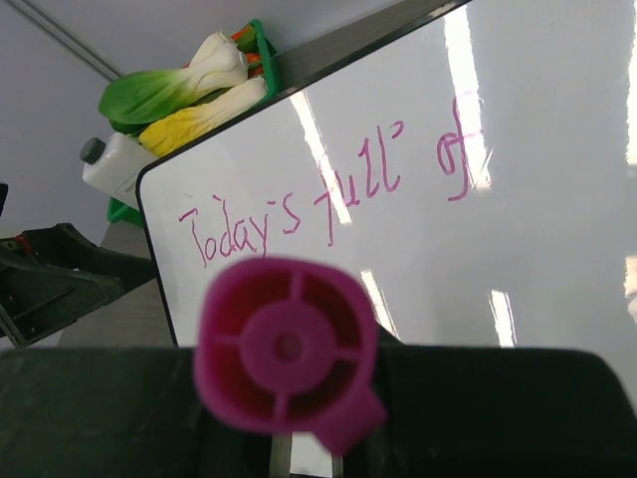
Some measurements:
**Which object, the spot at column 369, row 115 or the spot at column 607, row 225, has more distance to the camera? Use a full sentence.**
Seen from the camera, of the spot at column 369, row 115 and the spot at column 607, row 225 the further one is the spot at column 369, row 115.

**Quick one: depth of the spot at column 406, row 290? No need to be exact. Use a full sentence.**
The distance between the camera and the spot at column 406, row 290 comes out to 0.25 m.

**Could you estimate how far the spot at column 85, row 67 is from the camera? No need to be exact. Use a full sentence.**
The camera sees the spot at column 85, row 67 at a depth of 0.82 m.

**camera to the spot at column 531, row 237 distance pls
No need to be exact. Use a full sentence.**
The spot at column 531, row 237 sits 0.21 m from the camera.

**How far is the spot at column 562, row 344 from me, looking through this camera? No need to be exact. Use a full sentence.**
The distance from the camera to the spot at column 562, row 344 is 0.21 m.

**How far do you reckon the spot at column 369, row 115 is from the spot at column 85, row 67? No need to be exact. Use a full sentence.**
The segment joining the spot at column 369, row 115 and the spot at column 85, row 67 has a length of 0.83 m.

